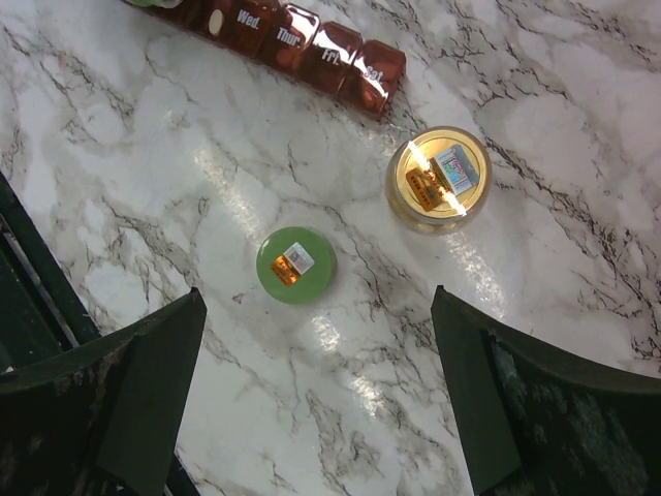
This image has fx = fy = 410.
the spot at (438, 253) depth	10.2 in
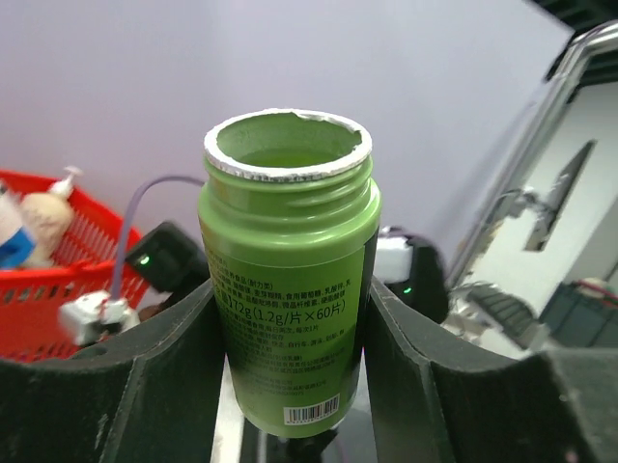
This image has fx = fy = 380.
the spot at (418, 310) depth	20.1 in
